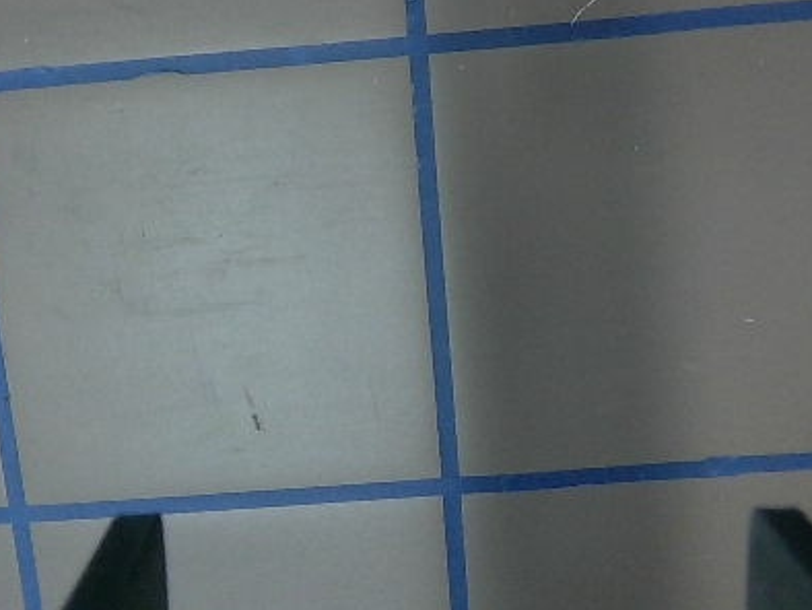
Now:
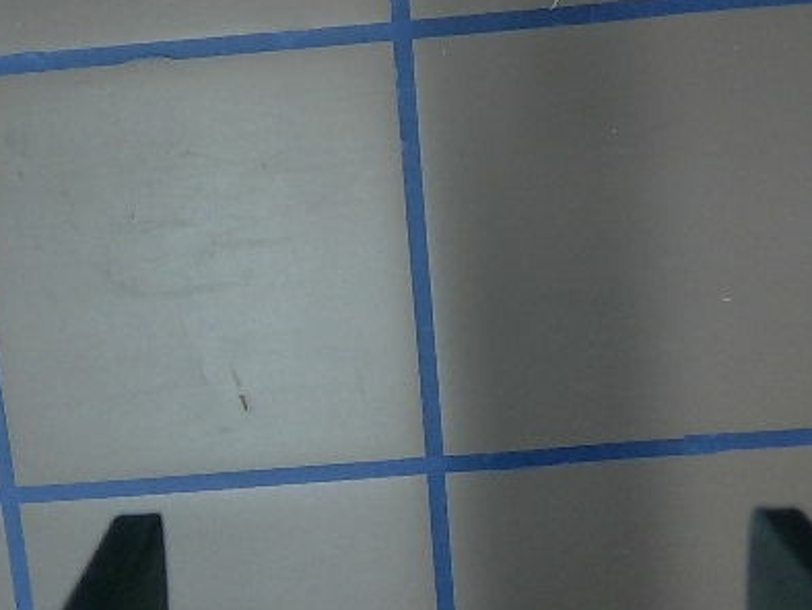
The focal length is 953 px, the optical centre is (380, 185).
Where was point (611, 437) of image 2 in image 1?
[630, 459]
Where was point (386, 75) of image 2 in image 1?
[402, 91]
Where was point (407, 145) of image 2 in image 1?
[423, 162]
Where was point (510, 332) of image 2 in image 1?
[527, 353]
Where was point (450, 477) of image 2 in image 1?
[466, 498]
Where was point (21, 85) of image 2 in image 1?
[30, 101]
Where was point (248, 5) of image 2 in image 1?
[260, 19]
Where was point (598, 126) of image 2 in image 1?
[619, 144]
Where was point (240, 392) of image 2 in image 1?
[252, 412]
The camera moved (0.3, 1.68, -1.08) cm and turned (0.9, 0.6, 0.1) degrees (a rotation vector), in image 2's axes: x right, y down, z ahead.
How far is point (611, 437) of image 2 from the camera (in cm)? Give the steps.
Match in image 1: (630, 459)
Lens distortion: small
Without the rotation = (630, 459) rotated by (-0.9, -0.6, -0.1) degrees = (621, 474)
Disparity in y = 474 - 437 = 37 px
Pixels from centre = 474 - 185 = 289 px
Depth = (focal length × move down - pixels from centre × move ahead) / disparity = (953 × 1.68 - 289 × (-1.08)) / 37 = (1601.04 - (-312.12)) / 37 = 1913.16 / 37 = 51.7 cm
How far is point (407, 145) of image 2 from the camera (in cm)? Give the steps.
Match in image 1: (423, 162)
Lens distortion: small
Without the rotation = (423, 162) rotated by (-0.9, -0.6, -0.1) degrees = (413, 177)
Disparity in y = 177 - 145 = 32 px
Pixels from centre = 177 - 185 = -8 px
Depth = (focal length × move down - pixels from centre × move ahead) / disparity = (953 × 1.68 - (-8) × (-1.08)) / 32 = (1601.04 - 8.64) / 32 = 1592.4 / 32 = 49.8 cm
